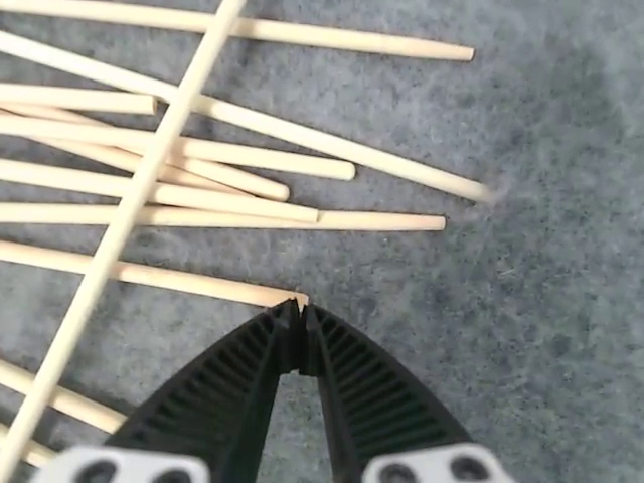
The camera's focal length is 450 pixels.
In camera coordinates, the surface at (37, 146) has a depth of 0.138 m.
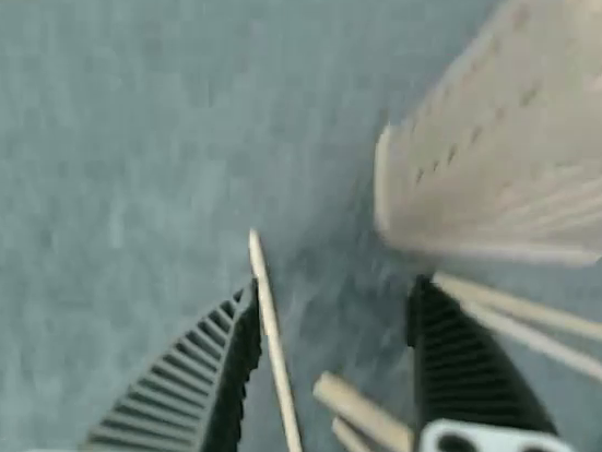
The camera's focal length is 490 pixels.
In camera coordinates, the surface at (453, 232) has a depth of 0.224 m.
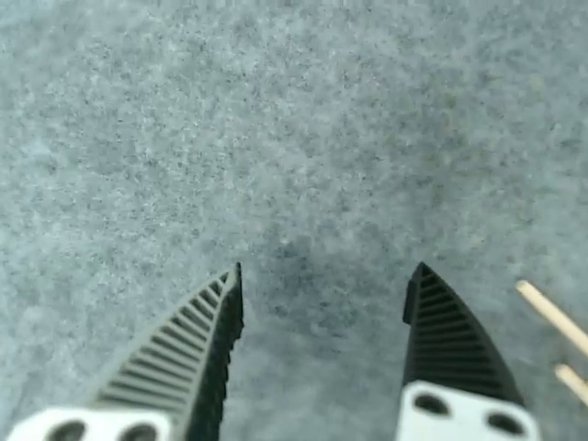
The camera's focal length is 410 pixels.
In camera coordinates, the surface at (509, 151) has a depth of 0.162 m.
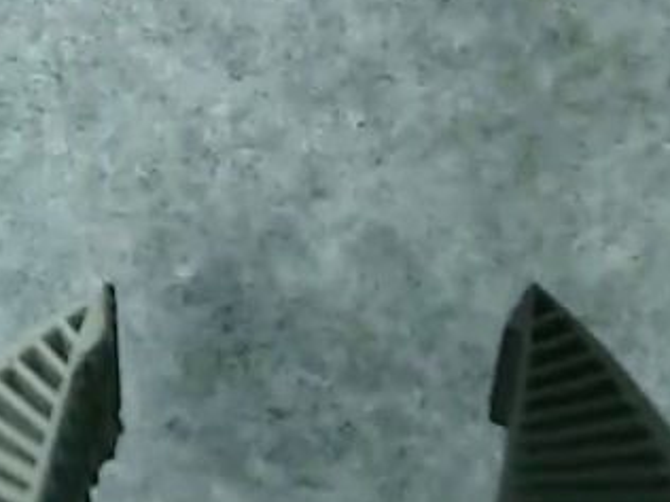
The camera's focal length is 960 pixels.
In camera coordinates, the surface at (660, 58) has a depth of 0.170 m.
